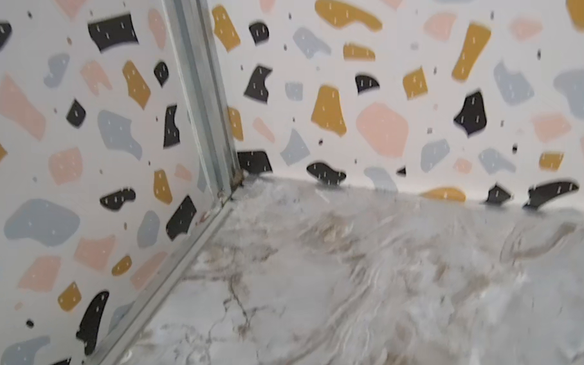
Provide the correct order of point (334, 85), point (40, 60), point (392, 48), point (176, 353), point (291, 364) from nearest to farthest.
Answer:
point (291, 364) → point (176, 353) → point (40, 60) → point (392, 48) → point (334, 85)

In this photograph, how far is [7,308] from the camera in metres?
0.335

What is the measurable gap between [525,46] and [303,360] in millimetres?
325

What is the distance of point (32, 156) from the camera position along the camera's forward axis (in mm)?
351

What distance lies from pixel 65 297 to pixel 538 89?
18.25 inches

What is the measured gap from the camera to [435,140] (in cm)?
46.6

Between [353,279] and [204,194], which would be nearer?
[353,279]

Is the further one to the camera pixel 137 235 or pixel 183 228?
pixel 183 228

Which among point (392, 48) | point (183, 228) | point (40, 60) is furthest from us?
point (183, 228)

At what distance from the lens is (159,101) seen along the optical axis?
47.8cm

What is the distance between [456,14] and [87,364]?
1.480 ft

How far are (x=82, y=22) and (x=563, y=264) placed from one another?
453 millimetres

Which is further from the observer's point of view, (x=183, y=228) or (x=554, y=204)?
(x=183, y=228)

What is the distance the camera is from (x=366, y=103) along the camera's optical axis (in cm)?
47.6

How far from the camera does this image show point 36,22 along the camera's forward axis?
353 mm

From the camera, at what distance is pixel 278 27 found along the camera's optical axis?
47.4 centimetres

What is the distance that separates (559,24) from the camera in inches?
14.92

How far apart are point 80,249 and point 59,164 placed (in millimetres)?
71

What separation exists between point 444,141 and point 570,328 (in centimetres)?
22.0

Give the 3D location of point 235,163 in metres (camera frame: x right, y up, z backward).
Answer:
(-0.070, 0.018, -0.571)

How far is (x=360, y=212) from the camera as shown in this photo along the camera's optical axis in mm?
456

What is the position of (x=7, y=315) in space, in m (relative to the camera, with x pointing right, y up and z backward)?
(-0.214, -0.096, -0.334)

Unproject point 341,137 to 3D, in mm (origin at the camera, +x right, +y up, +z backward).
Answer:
(59, 44, -506)
